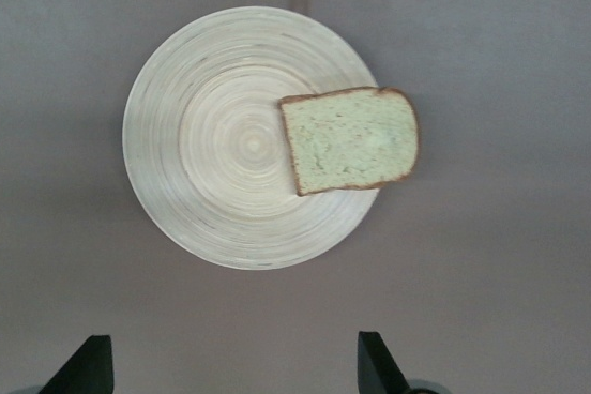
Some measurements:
Input: Is the light-wood plate at x=218, y=137 to the gripper's left or to its right?
Output: That's left.
Input: Moving forward 0.2 m along where it's aimed, does the hand stay short of the light-wood plate at x=218, y=137?
Output: yes
Input: Check whether the bread at x=351, y=140 sits less than 0.71 m away from the jaw tips.
Output: yes
